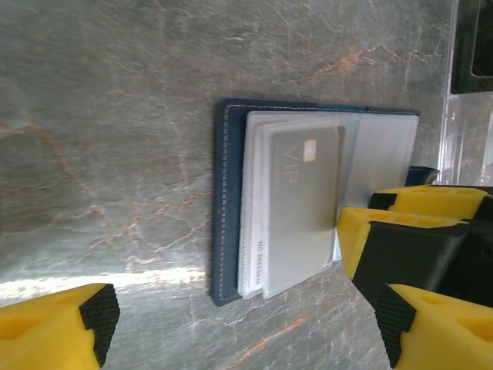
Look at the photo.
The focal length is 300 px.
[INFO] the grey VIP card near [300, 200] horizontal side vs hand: Right.
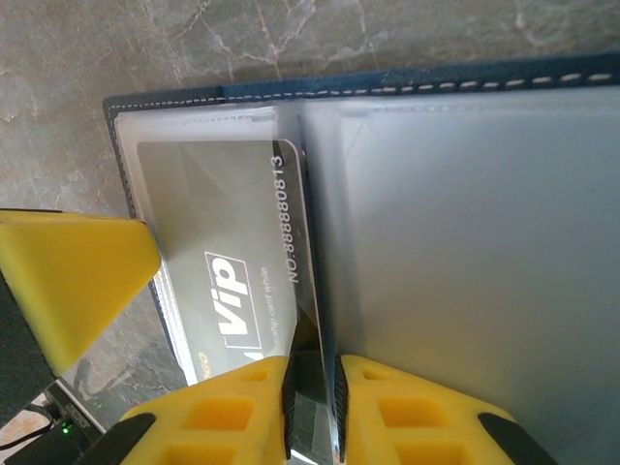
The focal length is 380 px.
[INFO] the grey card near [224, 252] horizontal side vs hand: Left.
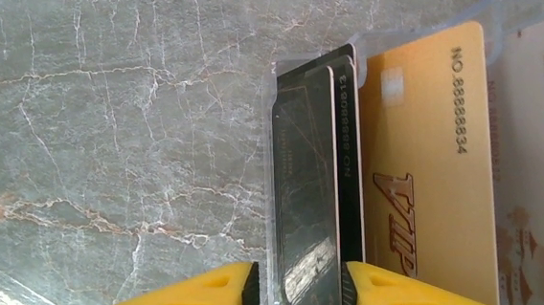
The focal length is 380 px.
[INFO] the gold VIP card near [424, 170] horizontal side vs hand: Right.
